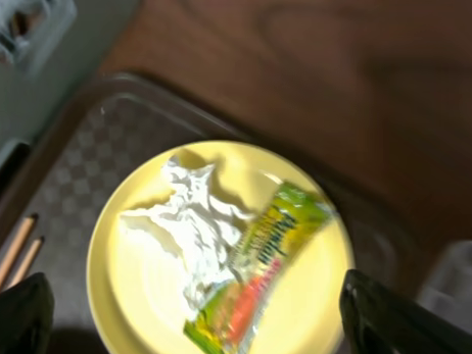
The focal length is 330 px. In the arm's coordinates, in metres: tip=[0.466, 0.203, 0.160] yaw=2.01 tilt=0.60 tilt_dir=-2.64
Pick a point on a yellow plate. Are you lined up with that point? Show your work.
Yellow plate: at (133, 272)
Going straight down, the gripper lands at: (199, 264)
Offset right in the picture: about -0.049 m
Offset up in the picture: about -0.008 m
Picture right, in the arm's axes = (cos(yaw), sin(yaw)) = (cos(2.01), sin(2.01)) = (-0.425, 0.905)
Picture up, in the arm's axes = (-sin(yaw), cos(yaw)) = (-0.905, -0.425)
Move = offset right * picture right + offset up * picture up = -0.049 * (-0.425, 0.905) + (-0.008) * (-0.905, -0.425) = (0.028, -0.041) m
Target = tip + move = (0.466, 0.203) + (0.028, -0.041) = (0.494, 0.162) m
Distance to move = sqrt(0.028^2 + (-0.041)^2) = 0.050 m
Lined up (within 0.02 m)? 0.050 >= 0.02, so no
